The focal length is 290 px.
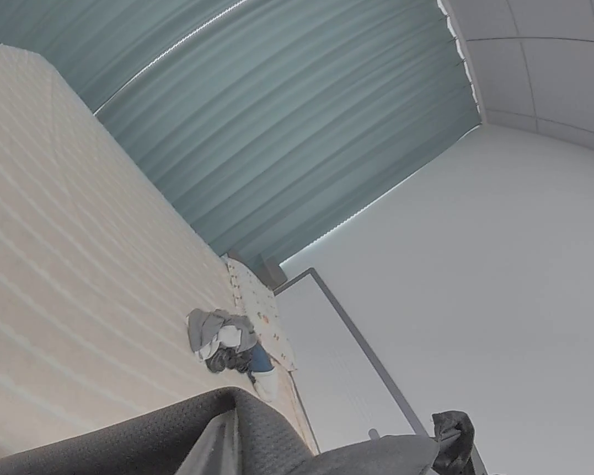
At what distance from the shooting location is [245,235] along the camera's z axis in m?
2.14

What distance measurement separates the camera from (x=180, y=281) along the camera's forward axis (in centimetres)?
98.0

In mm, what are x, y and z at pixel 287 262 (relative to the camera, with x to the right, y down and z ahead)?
(-72, 197, 2278)

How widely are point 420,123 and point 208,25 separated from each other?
170.7cm

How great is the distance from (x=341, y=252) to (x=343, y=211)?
1.371ft

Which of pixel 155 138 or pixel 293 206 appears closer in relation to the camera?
pixel 155 138

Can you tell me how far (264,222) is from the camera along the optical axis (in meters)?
2.15

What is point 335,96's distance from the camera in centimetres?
193.0

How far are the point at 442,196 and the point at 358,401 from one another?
1.51 m

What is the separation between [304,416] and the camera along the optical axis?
3.944 feet

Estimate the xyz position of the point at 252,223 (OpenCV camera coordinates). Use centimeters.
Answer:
(-32.8, -10.3, 211.7)

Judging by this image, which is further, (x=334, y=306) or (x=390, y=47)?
(x=390, y=47)

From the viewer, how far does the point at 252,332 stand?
3.073 feet

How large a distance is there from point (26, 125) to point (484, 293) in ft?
6.32

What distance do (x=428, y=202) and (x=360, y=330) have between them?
1.09 m

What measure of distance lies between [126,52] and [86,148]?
0.94 m

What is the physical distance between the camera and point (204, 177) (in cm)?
185.8

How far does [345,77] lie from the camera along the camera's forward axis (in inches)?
74.65

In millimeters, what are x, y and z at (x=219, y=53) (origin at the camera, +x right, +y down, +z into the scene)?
(-432, -1151, 1578)

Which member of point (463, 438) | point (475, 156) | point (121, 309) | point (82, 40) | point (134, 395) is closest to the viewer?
point (463, 438)

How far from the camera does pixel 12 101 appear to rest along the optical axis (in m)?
0.56

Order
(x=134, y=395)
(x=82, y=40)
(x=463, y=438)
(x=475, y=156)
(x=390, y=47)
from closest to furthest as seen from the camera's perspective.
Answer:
1. (x=463, y=438)
2. (x=134, y=395)
3. (x=82, y=40)
4. (x=390, y=47)
5. (x=475, y=156)

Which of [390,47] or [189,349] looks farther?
[390,47]
